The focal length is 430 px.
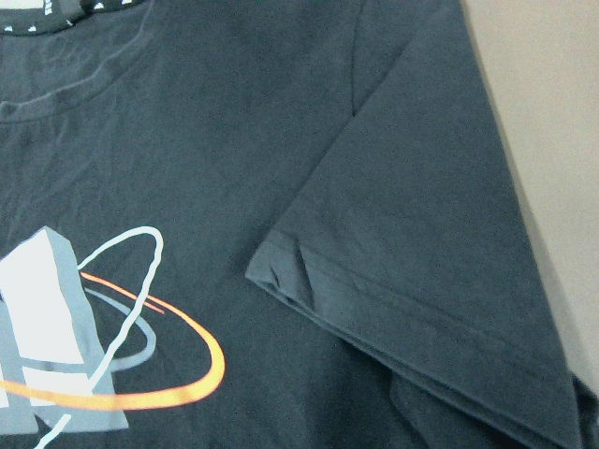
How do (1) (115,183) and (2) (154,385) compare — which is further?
(1) (115,183)

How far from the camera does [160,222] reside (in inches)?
9.44

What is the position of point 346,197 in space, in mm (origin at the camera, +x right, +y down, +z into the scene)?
(22, -12, 206)

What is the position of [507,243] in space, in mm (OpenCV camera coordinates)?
(88, 9, 185)

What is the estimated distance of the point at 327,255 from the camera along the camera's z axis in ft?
0.648

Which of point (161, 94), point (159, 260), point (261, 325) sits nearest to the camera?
point (261, 325)

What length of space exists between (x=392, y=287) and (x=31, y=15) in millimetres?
324

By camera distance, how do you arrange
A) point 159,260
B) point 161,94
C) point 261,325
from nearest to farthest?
point 261,325
point 159,260
point 161,94

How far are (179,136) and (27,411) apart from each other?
16.8 cm

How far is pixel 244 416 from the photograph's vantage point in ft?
0.652

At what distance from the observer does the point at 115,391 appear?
21.7 cm

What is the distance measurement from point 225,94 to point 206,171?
5.0cm

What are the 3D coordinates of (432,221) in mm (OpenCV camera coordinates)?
(60, -1, 195)

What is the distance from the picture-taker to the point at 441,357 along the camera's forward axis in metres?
0.175

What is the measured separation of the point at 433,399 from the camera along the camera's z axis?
179 mm

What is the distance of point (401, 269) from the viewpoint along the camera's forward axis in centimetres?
19.0

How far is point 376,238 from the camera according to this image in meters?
0.197

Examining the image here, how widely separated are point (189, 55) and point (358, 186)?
0.145m

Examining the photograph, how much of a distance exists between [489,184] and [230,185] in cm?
13.0

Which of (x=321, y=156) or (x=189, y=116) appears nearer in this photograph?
(x=321, y=156)

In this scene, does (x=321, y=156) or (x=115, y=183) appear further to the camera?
(x=115, y=183)

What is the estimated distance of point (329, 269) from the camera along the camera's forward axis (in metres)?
0.195
